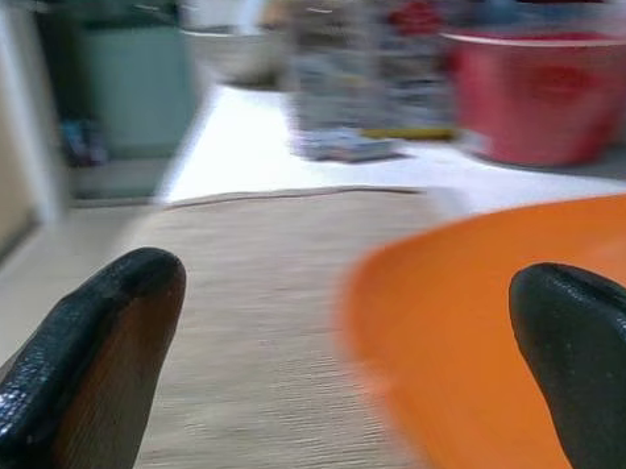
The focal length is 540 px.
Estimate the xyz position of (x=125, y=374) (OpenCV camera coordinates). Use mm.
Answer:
(-26, 20, 74)

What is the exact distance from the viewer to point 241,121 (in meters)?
0.502

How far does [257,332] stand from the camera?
20.4cm

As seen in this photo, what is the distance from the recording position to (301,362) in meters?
0.188

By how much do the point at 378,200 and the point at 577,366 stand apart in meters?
0.240

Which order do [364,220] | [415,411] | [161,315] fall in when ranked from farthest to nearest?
1. [364,220]
2. [415,411]
3. [161,315]

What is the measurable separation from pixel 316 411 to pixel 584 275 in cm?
10.3

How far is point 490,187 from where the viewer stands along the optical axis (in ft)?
1.117

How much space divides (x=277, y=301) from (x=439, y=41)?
26.6cm

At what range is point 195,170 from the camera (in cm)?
38.7

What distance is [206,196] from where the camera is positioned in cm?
33.1

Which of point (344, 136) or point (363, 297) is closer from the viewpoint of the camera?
point (363, 297)

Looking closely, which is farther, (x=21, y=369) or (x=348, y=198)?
(x=348, y=198)

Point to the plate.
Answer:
[475, 353]

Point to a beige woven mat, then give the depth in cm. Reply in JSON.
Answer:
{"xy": [262, 353], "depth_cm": 19.4}

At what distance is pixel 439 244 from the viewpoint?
0.239m

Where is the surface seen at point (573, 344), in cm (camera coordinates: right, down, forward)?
(4.0, 1.7, 8.2)

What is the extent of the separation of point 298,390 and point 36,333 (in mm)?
118

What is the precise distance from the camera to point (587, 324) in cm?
7.8
